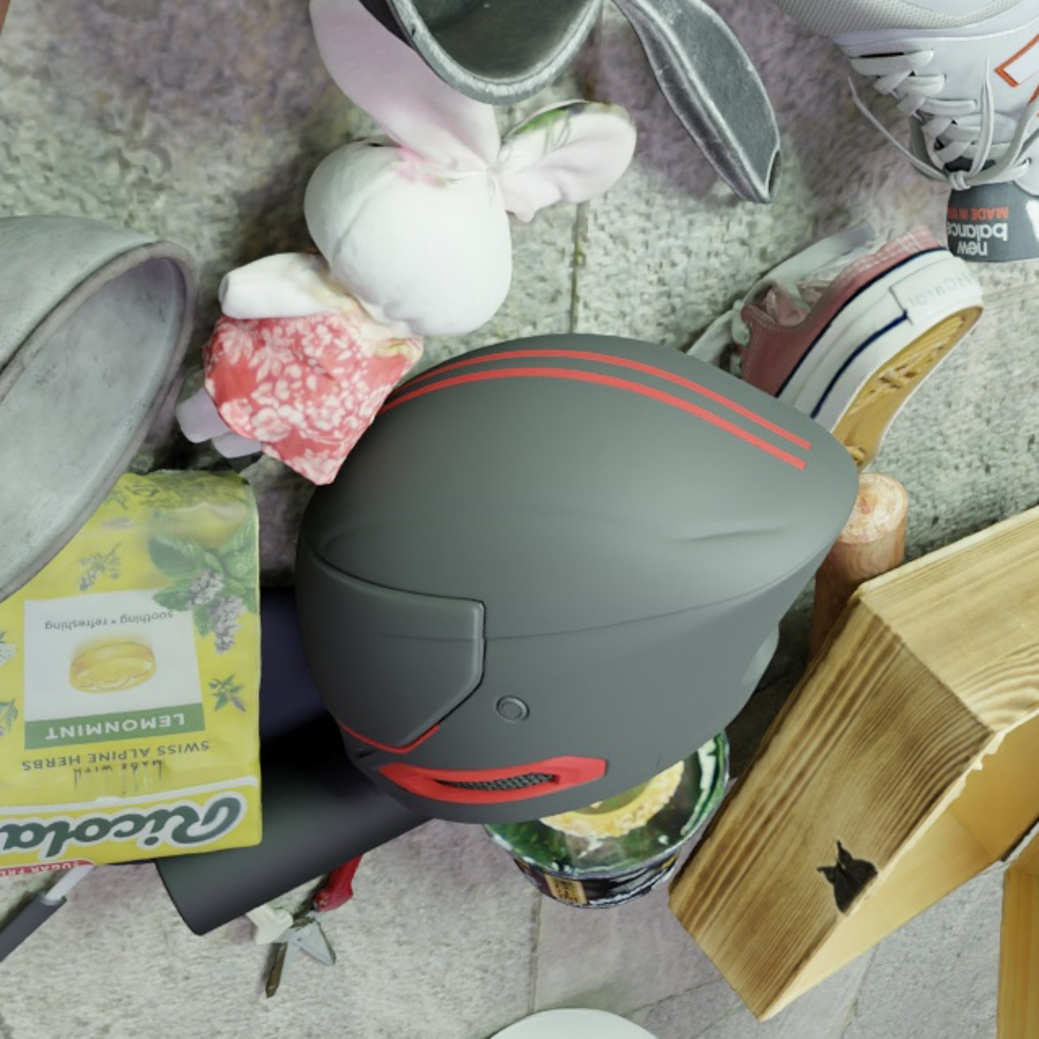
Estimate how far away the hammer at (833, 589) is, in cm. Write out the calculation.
Opposite edges: (890, 476), (738, 775)
Actual size parallel to the image plane ~ 18.1 cm
Size in pixels = sqrt((890 - 738)**2 + (775 - 476)**2) = 335 px
Focal length ~ 1490 px
Distance from the camera = focal length * actual size / size in pixels = 1490 * 18.1 / 335 = 80.5 cm
